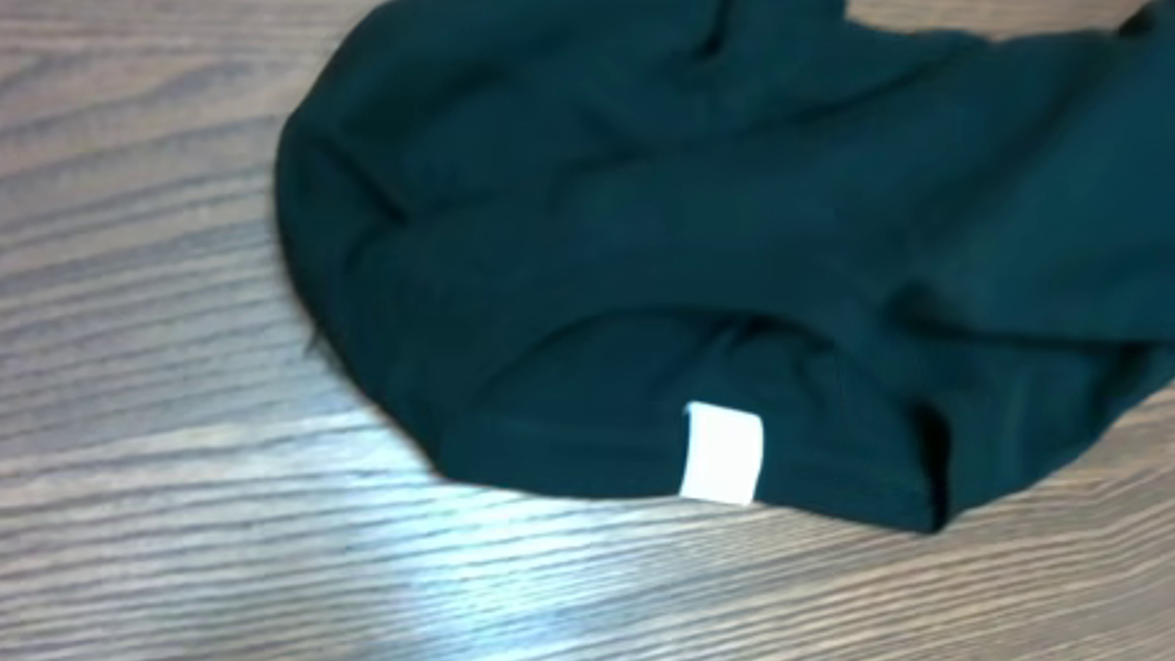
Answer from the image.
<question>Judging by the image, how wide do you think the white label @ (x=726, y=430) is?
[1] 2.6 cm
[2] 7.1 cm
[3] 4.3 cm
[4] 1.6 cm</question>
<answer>1</answer>
